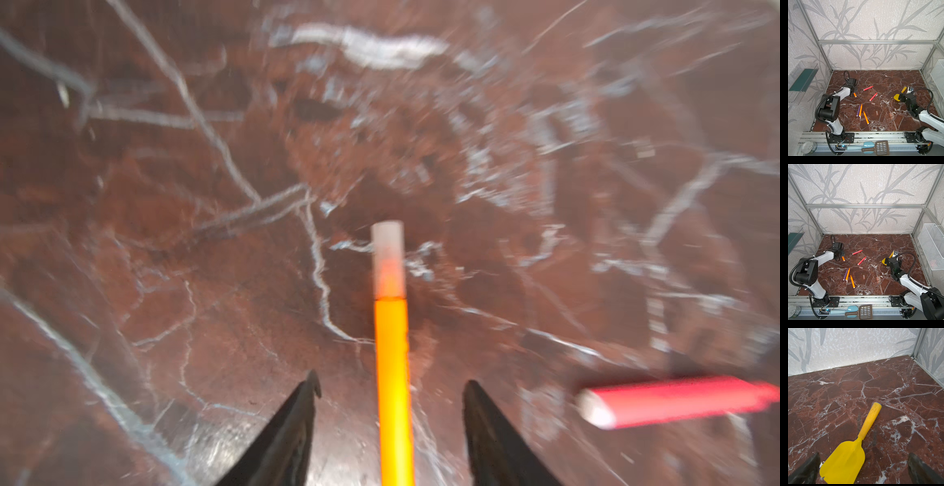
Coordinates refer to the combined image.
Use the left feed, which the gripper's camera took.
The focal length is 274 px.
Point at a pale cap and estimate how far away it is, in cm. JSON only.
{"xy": [388, 248], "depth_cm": 13.6}
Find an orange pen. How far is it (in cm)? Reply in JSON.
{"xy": [390, 336], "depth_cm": 12.9}
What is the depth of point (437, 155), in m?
0.156
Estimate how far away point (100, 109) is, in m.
0.137
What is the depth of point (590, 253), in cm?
16.0
